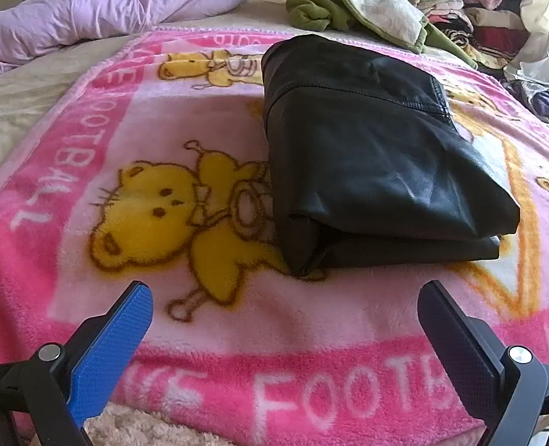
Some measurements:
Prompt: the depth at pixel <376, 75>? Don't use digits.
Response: twelve inches

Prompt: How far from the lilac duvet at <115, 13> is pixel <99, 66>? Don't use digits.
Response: thirteen inches

